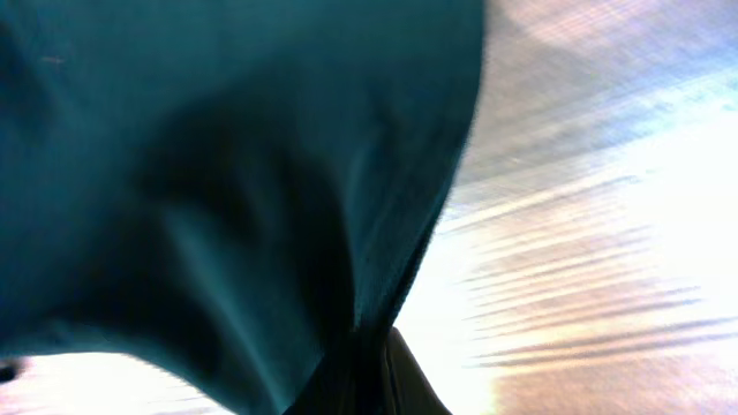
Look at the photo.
between the point at column 595, row 141 and the point at column 163, row 391 which is further from camera
Answer:
The point at column 163, row 391 is more distant.
How much distance separates the camera from the point at column 566, row 35?
Answer:
Roughly 18.3 centimetres from the viewpoint.
I want the one farther from the camera, the point at column 246, row 83 or the point at column 627, row 362.
Answer:
The point at column 627, row 362, I'd say.
How far back from the lens is the point at column 233, row 168?
Answer:
The point at column 233, row 168 sits about 25.6 centimetres away.
Depth of the point at column 43, row 88 from the viewer?
Answer:
25.9 centimetres.
How far from the point at column 163, row 391 is the point at column 595, row 141?
Answer:
Estimated: 51.1 centimetres.
How far is the point at column 246, row 83 away from the point at column 566, row 35?
Answer:
About 17.8 centimetres.
